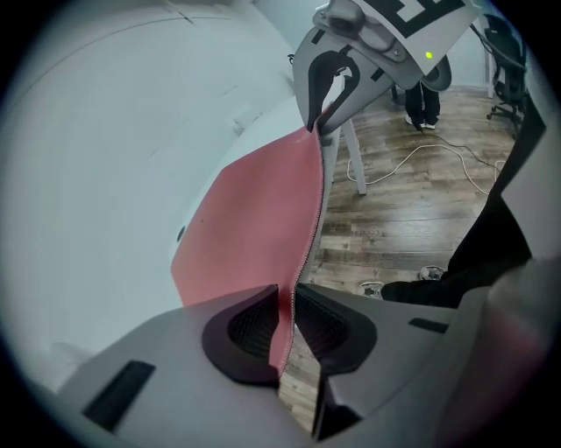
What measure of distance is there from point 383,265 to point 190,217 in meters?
0.934

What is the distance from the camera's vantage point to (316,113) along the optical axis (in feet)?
0.390

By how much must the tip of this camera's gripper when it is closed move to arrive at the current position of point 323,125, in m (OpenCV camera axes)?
(0.038, -0.161, 0.014)

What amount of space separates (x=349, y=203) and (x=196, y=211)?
914mm

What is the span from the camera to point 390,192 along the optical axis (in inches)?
28.65

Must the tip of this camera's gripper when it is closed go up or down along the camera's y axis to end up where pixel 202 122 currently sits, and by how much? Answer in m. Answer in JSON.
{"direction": "up", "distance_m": 0.659}

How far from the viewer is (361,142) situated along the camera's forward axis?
1048 millimetres

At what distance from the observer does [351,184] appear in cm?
93.7

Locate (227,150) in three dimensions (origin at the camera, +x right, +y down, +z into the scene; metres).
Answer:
(-0.349, -0.465, 0.759)

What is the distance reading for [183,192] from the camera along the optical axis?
0.578 metres

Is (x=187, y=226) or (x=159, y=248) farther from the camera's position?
(x=159, y=248)

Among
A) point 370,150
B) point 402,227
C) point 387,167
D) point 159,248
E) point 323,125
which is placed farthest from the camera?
point 370,150

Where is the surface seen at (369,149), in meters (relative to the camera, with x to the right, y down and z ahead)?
(0.785, -0.659, 0.965)

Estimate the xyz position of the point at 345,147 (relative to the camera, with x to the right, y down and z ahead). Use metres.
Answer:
(0.637, -0.749, 1.134)

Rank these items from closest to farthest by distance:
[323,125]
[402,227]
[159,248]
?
[323,125], [159,248], [402,227]

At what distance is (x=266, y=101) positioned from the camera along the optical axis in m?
1.026

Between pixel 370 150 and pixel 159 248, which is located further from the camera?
pixel 370 150

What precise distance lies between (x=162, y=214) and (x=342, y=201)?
1103 mm

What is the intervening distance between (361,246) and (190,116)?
127.6 cm

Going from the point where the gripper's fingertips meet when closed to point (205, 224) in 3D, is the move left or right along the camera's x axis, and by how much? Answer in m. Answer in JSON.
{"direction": "left", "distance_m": 0.175}

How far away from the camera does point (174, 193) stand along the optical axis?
1.785 feet

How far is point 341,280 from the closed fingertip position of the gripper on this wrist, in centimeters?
74.5

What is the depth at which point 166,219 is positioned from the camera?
51.9cm

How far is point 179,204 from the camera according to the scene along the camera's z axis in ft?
1.849

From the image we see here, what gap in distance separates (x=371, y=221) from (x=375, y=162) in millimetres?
541

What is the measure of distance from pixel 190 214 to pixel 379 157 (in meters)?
1.327

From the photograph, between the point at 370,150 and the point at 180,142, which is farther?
the point at 370,150
